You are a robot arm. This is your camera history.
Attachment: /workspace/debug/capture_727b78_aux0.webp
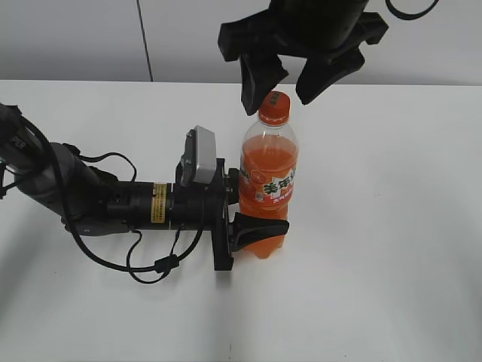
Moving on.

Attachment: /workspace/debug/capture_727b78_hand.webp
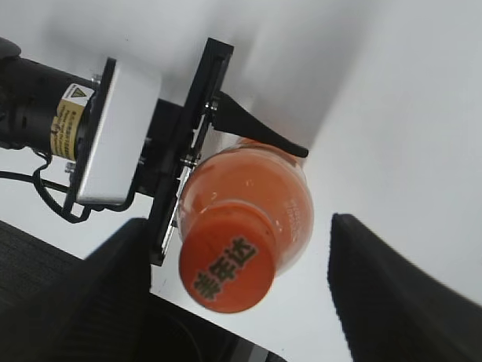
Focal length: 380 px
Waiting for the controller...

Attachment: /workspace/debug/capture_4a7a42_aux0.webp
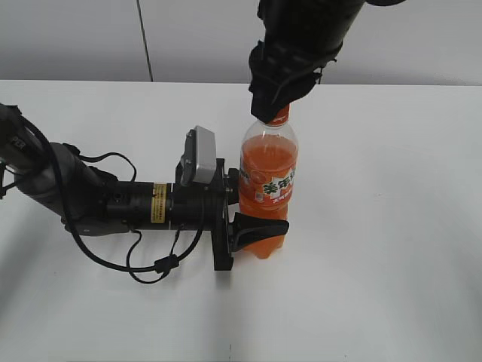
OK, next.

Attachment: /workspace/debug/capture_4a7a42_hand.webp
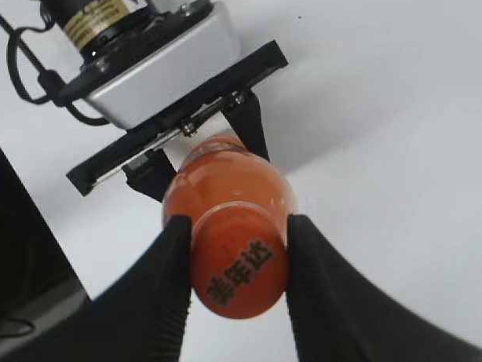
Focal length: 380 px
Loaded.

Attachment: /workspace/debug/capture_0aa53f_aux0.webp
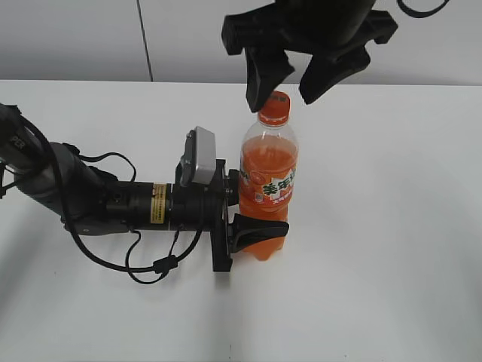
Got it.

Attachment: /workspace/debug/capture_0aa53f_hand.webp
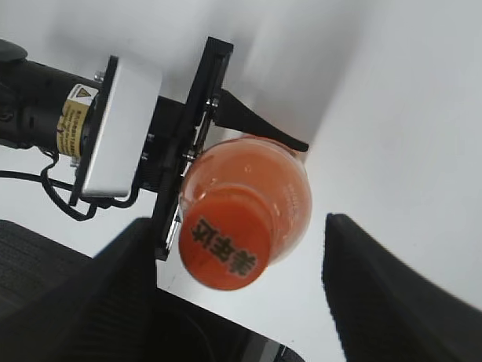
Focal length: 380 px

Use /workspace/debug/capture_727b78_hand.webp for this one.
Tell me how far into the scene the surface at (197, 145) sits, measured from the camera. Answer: 253 mm
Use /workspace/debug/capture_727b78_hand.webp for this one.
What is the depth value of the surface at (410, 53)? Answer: 313 mm
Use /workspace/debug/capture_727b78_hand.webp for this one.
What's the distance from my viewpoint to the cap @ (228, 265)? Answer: 114 mm
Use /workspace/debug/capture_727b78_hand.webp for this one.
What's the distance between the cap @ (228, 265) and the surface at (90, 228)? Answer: 294 mm
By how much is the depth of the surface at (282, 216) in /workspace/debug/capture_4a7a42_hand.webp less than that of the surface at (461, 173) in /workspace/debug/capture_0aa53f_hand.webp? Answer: 192 mm
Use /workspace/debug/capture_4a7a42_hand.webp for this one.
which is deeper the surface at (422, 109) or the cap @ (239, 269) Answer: the surface at (422, 109)
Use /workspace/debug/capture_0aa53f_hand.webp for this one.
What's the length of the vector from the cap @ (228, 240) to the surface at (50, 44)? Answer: 327 mm
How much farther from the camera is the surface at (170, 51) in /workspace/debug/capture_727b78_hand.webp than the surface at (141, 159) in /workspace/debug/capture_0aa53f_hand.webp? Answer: 96 mm
